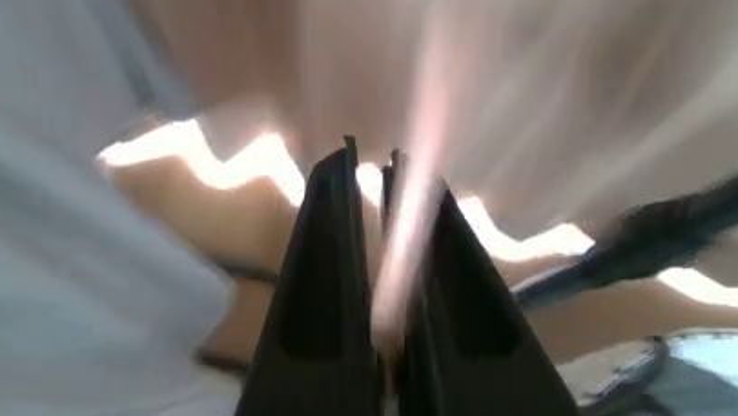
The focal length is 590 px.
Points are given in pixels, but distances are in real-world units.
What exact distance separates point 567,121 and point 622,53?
13.2 centimetres

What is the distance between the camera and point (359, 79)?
2.182 feet

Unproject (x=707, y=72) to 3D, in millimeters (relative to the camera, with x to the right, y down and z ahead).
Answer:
(307, -124, 557)

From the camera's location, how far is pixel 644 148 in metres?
0.701

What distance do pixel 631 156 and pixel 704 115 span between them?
0.362 feet

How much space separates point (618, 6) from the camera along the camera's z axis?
1.616ft

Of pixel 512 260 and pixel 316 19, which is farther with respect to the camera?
pixel 512 260

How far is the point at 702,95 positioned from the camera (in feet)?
1.934

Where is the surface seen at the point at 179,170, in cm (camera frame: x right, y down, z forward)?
(-33.3, -6.6, 103.0)

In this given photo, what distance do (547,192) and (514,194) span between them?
0.165 ft

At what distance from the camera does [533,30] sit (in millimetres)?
539

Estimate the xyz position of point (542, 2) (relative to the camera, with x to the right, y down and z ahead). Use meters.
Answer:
(0.144, -0.171, 0.504)

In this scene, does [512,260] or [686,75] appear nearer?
[686,75]

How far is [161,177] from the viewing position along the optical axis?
102.4 cm

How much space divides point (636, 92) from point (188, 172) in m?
0.725

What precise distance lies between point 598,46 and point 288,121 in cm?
40.8

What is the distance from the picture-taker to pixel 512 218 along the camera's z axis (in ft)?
3.231

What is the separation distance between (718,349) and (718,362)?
0.141 feet

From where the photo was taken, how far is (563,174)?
80.4 cm

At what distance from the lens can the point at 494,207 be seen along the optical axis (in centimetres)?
95.9
